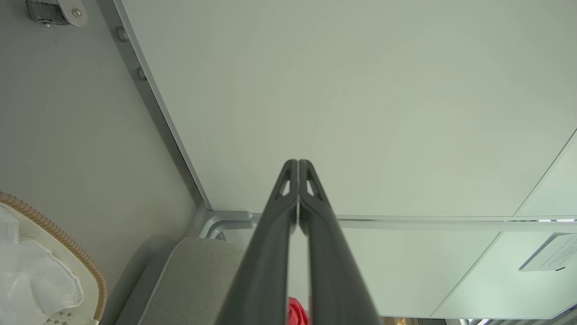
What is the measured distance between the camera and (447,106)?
53.6cm

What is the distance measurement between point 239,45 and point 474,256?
114.5 centimetres

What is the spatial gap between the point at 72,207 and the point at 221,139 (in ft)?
1.222

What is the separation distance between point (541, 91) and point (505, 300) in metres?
1.180

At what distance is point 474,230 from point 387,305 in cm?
71.5

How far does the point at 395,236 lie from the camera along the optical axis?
86.0cm

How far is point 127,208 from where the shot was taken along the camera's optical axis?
598mm

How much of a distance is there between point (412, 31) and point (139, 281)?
92.4cm

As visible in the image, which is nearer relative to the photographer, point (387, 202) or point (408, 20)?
point (408, 20)

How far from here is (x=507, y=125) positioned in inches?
21.39

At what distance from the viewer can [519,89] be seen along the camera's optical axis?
0.485 meters

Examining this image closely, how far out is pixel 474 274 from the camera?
0.967 m

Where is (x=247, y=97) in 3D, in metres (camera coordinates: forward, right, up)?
(0.588, -0.106, 0.172)

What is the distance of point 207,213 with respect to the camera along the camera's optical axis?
3.039 ft

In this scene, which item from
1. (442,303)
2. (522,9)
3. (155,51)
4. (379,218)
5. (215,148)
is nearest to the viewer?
(522,9)

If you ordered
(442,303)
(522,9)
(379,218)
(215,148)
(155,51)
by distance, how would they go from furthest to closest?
(442,303) → (379,218) → (215,148) → (155,51) → (522,9)

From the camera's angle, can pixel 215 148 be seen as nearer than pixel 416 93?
No

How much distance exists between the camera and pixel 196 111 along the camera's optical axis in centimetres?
63.0

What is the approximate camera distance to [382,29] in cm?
45.5

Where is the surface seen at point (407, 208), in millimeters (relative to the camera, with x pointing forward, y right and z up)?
(784, 418, -161)

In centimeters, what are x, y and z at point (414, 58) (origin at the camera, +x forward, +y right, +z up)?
(48.1, 28.0, 22.9)

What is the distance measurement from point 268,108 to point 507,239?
98.4 centimetres

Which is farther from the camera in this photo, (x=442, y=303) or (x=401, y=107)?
(x=442, y=303)
